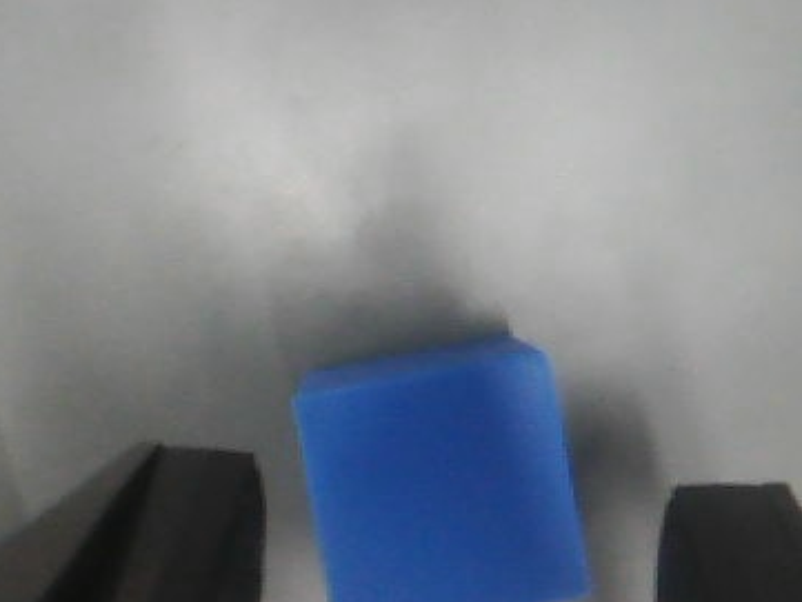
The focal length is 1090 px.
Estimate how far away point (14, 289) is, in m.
0.180
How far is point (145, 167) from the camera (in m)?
0.180
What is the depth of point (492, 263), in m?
0.187
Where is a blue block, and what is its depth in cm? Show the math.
Position in the image: (436, 456)
Opposite edges: (313, 513), (566, 466)
Apparent size = sqrt((566 - 313)^2 + (513 - 466)^2) = 257 px
Actual size ≈ 3.4 cm
Depth = focal length * actual size / apparent size = 1090 * 3.4 / 257 = 14.4 cm
